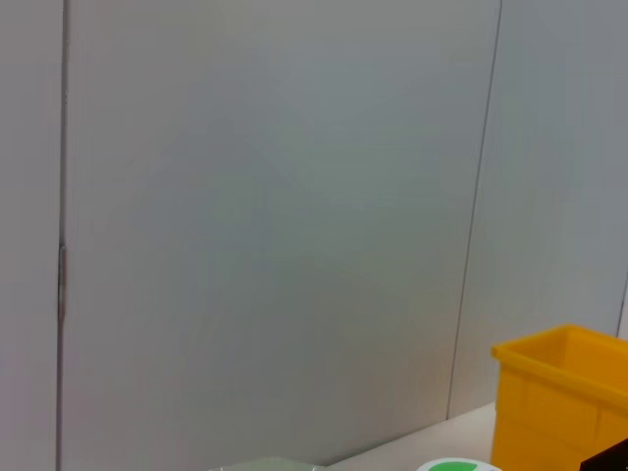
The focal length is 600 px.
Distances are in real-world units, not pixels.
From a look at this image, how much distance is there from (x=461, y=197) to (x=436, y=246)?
57mm

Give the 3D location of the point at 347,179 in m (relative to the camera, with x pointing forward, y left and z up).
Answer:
(0.498, -0.034, 0.050)

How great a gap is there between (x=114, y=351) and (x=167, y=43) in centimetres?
20.5

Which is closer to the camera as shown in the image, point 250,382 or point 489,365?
point 250,382

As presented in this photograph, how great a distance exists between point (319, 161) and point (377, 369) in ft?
0.695

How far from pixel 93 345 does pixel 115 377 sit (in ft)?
0.094

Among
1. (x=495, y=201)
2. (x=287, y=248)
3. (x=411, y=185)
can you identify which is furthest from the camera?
(x=495, y=201)

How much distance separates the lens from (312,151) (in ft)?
1.543

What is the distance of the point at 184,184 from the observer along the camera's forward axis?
41.0 centimetres

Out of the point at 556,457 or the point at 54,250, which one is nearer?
the point at 54,250

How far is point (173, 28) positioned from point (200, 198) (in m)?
0.112

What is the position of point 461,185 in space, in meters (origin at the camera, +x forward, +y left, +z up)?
(0.592, -0.152, 0.052)

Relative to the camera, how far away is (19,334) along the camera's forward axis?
0.368 metres

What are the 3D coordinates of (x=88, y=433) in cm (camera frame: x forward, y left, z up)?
(40.2, 14.6, -13.0)

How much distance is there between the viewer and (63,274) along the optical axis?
0.375m

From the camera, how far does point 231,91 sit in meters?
0.418

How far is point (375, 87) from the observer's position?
1.635 ft

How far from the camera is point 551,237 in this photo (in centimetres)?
72.3

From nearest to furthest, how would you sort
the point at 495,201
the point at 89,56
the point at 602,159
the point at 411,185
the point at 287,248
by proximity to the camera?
the point at 89,56 → the point at 287,248 → the point at 411,185 → the point at 495,201 → the point at 602,159

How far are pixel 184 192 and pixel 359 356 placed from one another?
23.4 centimetres

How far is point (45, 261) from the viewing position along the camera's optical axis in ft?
1.206

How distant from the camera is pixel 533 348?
0.559 meters

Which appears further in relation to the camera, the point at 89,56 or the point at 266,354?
the point at 266,354
